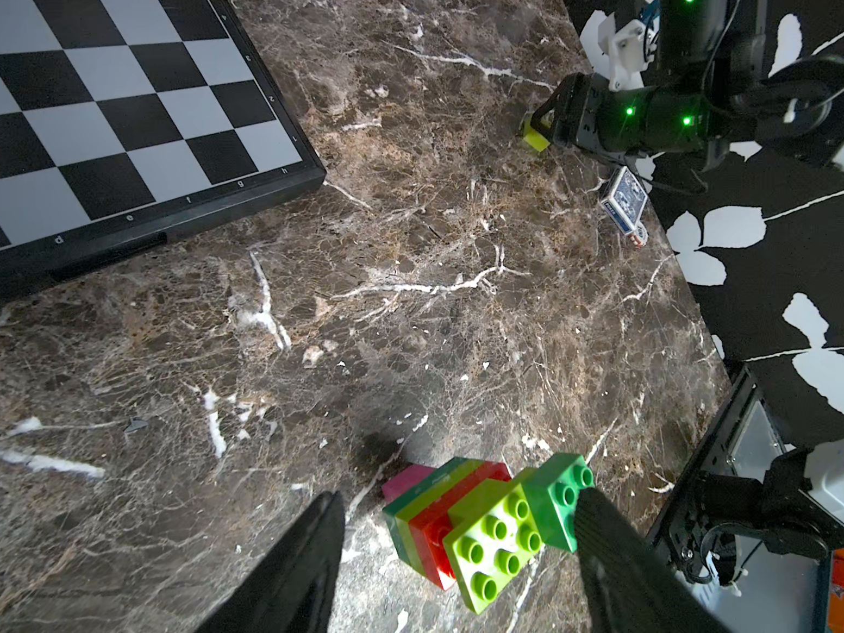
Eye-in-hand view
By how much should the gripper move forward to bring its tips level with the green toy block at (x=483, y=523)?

Still 5.0 centimeters.

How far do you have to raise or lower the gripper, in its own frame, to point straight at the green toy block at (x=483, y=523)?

Shift 8.4 centimeters down.

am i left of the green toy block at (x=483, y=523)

yes

